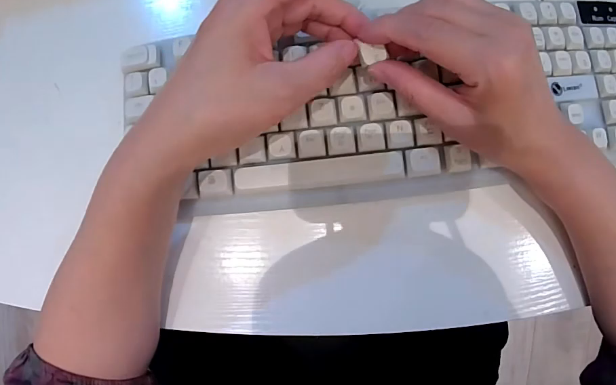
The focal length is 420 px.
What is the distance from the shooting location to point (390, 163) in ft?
0.828

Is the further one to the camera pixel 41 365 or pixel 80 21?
pixel 80 21

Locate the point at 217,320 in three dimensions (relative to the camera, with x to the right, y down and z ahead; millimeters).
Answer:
(-60, 89, 273)

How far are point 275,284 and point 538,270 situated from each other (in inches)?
7.31

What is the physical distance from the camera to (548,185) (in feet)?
0.708

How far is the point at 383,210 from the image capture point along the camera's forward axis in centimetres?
27.3

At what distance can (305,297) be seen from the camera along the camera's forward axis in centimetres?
27.2

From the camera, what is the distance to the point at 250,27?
0.593 ft

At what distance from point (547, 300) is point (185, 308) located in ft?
0.850

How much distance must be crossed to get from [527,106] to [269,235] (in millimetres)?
177

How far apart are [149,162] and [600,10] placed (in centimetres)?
34.5

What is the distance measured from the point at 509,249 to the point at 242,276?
0.600ft

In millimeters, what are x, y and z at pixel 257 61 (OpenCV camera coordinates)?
(-23, -62, 190)

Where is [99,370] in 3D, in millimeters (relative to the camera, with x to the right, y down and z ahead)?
(-130, 120, 230)

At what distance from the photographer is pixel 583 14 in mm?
250

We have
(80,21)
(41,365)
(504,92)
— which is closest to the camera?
(504,92)

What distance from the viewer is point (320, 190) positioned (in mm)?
266

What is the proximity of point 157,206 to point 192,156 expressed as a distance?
0.118 ft

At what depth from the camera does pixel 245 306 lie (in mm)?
272

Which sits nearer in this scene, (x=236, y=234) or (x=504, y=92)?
(x=504, y=92)

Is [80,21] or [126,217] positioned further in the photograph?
[80,21]

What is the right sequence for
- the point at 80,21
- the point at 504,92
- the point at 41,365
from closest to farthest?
the point at 504,92 < the point at 41,365 < the point at 80,21

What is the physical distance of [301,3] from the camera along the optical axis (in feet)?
0.674
